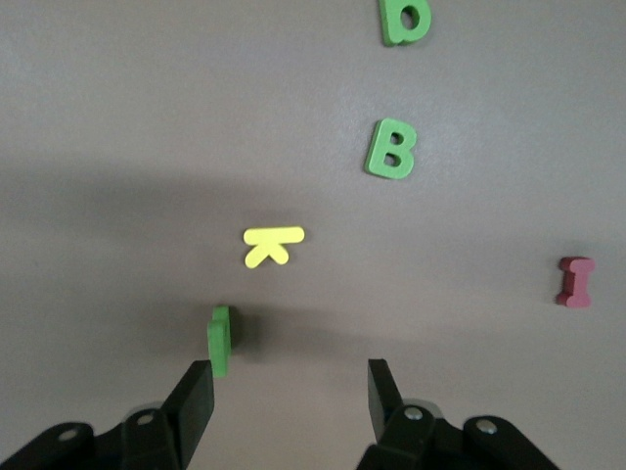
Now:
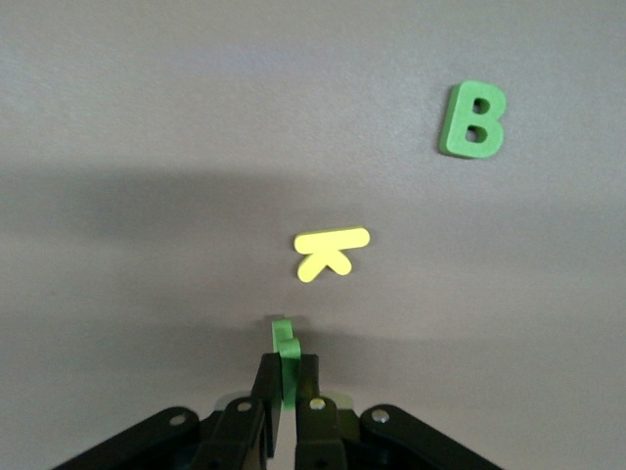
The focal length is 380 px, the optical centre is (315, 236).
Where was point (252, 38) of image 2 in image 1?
[220, 70]
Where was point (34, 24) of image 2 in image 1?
[42, 42]
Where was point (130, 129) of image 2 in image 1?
[114, 133]
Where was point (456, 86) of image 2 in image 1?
[379, 121]
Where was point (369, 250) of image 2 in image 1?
[304, 245]
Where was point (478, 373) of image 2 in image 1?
[390, 353]
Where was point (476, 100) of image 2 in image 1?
[393, 133]
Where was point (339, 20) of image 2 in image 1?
[291, 62]
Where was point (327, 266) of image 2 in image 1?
[268, 256]
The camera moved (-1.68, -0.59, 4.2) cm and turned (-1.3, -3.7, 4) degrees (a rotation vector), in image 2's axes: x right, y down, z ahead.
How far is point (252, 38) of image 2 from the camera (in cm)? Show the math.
Match in image 1: (220, 70)
Lens distortion: small
Without the rotation = (220, 70) rotated by (1.3, 3.7, -4) degrees = (233, 68)
Disparity in y = 68 - 38 = 30 px
Pixels from centre = 68 - 236 = -168 px
Depth = (focal length × move down - pixels from centre × move ahead) / disparity = (380 × (-0.59) - (-168) × 4.2) / 30 = (-224.2 - (-705.6)) / 30 = 481.4 / 30 = 16.0 cm
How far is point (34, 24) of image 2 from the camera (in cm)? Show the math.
Match in image 1: (42, 42)
Lens distortion: small
Without the rotation = (42, 42) rotated by (1.3, 3.7, -4) degrees = (62, 58)
Disparity in y = 58 - 24 = 34 px
Pixels from centre = 58 - 236 = -178 px
Depth = (focal length × move down - pixels from centre × move ahead) / disparity = (380 × (-0.59) - (-178) × 4.2) / 34 = (-224.2 - (-747.6)) / 34 = 523.4 / 34 = 15.4 cm
